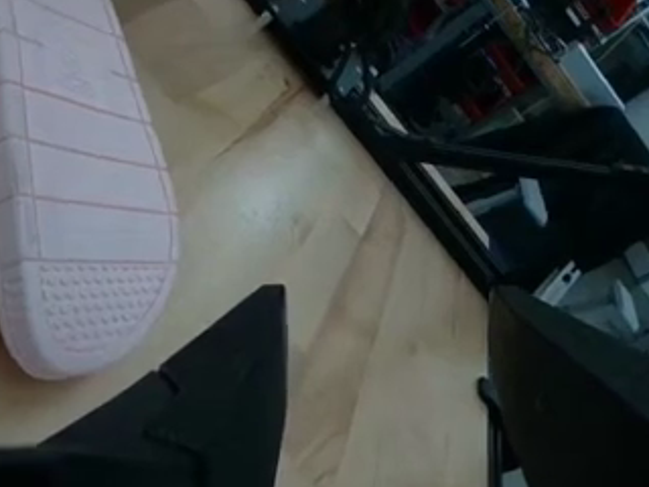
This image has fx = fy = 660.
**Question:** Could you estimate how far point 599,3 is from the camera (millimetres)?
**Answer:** 3348 mm

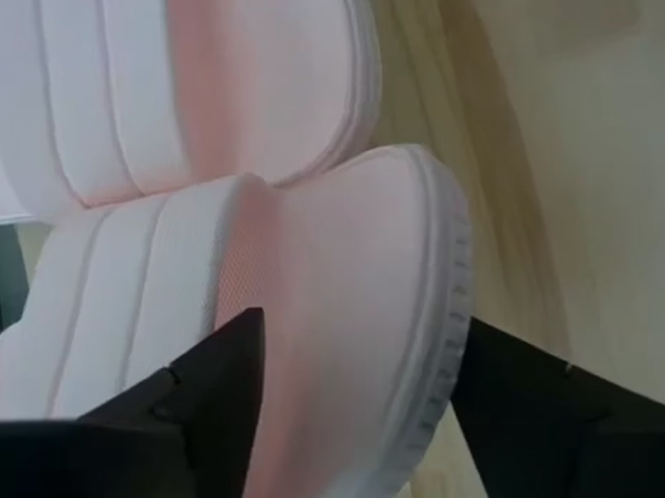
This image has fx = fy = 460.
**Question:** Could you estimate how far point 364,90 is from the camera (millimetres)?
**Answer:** 134 mm

